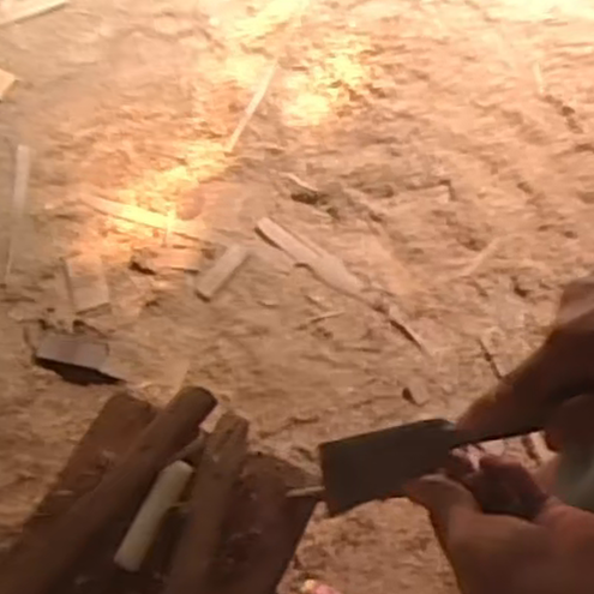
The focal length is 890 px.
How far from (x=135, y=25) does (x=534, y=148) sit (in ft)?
2.377

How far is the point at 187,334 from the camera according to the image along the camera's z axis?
133.7cm

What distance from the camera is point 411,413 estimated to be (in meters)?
1.274

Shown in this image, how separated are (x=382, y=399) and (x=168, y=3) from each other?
2.695ft

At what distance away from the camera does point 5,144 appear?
1.459m

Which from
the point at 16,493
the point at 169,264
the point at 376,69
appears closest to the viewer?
the point at 16,493

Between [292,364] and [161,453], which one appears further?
[292,364]

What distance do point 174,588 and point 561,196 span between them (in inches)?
42.61

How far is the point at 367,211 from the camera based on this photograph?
143.6cm

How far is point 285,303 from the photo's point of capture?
1.361 metres

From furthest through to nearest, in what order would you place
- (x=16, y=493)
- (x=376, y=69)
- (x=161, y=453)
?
(x=376, y=69), (x=16, y=493), (x=161, y=453)

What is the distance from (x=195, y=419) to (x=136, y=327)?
2.600ft

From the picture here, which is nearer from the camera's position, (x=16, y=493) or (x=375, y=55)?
(x=16, y=493)

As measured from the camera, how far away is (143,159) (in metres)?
1.479

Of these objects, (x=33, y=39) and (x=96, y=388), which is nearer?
(x=96, y=388)

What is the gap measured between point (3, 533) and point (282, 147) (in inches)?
28.43

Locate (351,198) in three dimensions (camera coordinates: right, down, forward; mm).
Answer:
(88, -160, 1443)

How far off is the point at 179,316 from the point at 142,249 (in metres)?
0.135

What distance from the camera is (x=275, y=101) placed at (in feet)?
4.886

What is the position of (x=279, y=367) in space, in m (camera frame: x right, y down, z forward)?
(-0.026, 0.104, 1.315)

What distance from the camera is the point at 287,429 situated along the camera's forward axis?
125.3cm

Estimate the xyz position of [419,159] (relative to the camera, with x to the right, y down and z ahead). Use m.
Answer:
(0.203, -0.229, 1.464)

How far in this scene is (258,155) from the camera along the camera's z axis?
1466 mm
